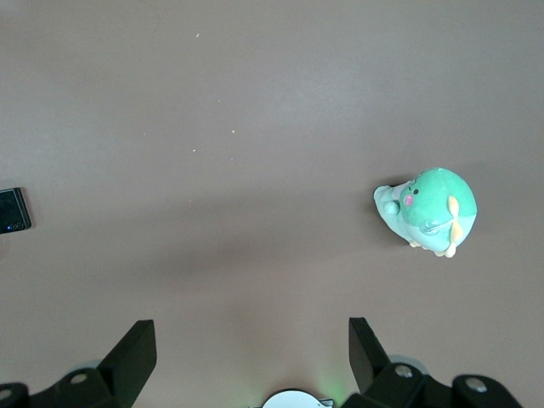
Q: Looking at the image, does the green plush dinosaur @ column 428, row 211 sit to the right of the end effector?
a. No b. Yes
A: b
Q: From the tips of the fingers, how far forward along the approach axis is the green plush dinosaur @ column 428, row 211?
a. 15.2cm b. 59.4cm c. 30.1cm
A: c
